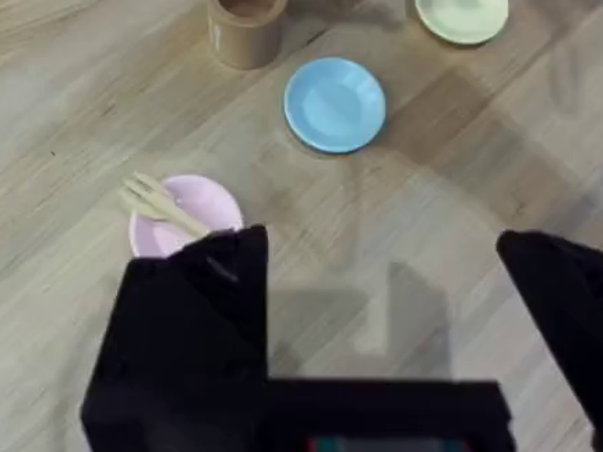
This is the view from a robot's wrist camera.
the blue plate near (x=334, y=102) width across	7.7 centimeters
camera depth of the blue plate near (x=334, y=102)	40.0 centimeters
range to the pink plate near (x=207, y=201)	36.8 centimeters
